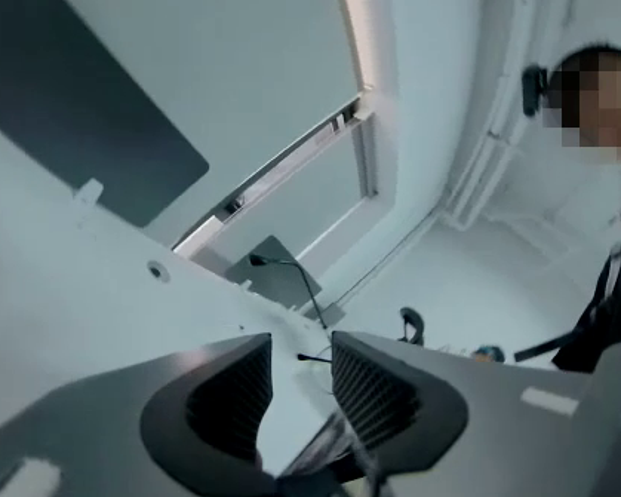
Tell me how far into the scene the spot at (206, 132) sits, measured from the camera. 59.9 cm
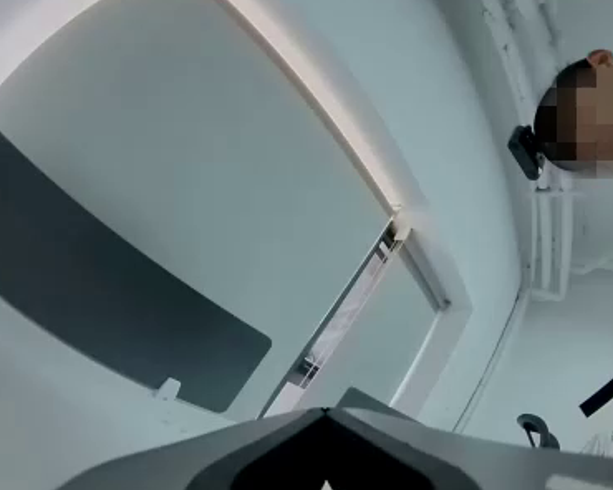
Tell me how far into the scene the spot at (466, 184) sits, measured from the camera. 117.7 cm
